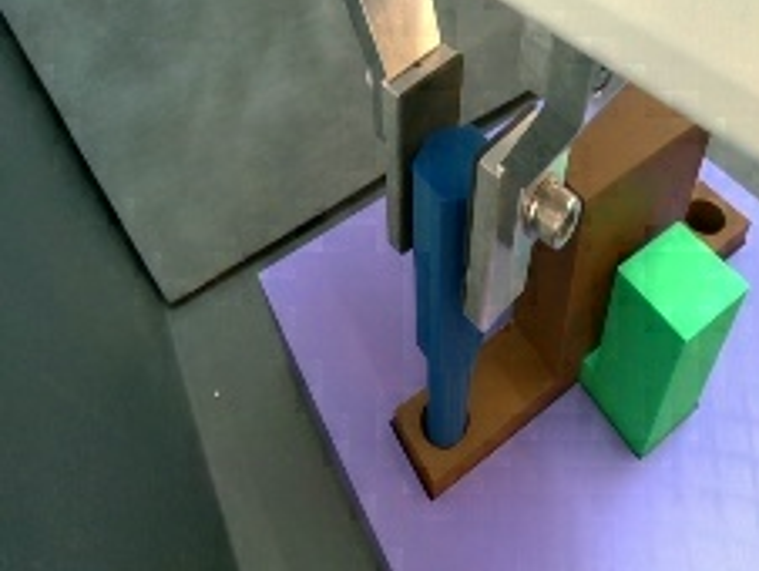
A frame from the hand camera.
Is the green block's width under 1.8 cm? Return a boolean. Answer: False
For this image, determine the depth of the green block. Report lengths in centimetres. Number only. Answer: 17.0
